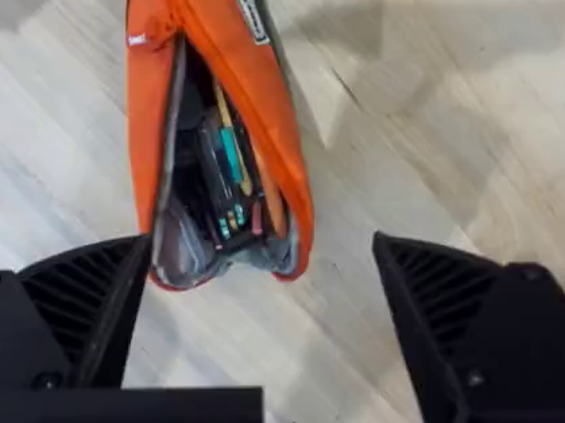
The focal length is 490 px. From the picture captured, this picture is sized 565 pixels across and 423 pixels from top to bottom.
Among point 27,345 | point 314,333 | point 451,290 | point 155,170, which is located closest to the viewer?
point 27,345

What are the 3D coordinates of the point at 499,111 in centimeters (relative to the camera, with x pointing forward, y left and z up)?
(34.3, -14.7, 6.8)

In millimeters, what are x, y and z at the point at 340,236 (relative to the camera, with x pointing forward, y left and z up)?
(382, -44, -19)

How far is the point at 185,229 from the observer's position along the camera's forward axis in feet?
1.091

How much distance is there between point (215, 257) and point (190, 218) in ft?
0.110

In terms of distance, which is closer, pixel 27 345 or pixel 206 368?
pixel 27 345

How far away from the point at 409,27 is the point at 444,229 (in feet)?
0.483

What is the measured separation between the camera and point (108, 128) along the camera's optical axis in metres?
0.366

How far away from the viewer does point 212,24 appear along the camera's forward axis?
253 millimetres

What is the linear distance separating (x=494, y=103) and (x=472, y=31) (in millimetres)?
50

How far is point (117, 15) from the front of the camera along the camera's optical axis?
0.338 m

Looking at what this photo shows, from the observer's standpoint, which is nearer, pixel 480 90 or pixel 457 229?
pixel 480 90

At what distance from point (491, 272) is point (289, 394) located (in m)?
0.323

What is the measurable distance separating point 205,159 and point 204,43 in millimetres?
95

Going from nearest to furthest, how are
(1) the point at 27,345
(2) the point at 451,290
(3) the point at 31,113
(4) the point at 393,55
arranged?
(1) the point at 27,345, (2) the point at 451,290, (4) the point at 393,55, (3) the point at 31,113

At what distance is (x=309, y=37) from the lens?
0.335m

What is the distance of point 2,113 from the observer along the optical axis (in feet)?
1.210

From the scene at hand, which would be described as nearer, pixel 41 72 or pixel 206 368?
pixel 41 72

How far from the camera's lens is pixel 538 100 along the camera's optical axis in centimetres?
33.9

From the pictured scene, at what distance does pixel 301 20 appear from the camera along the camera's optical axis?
33.1 centimetres

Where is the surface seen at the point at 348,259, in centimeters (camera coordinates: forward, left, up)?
(38.8, -5.1, -3.7)

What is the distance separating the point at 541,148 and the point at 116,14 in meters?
0.309

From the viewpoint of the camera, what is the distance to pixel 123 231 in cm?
39.4
